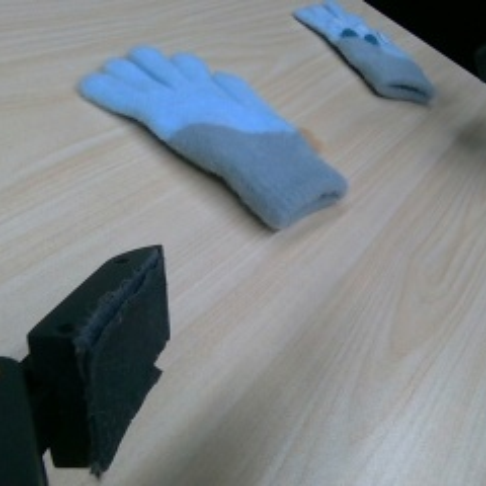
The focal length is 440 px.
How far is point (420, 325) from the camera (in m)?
0.19
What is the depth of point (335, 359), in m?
0.16
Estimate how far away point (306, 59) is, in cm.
31.7
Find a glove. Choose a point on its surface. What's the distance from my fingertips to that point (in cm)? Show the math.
Where the fingertips would meet: pixel (333, 268), depth ≈ 11.2 cm
Glove: pixel (197, 106), depth ≈ 21.5 cm
Forward = object depth - fingertip depth = 21.5 - 11.2 = 10.3 cm
Right of the fingertips ≈ -5.7 cm
Down from the fingertips ≈ -7.3 cm
Straight-line distance = √(forward² + right² + down²) = √(10.3² + (-5.7)² + (-7.3)²) = 13.9 cm
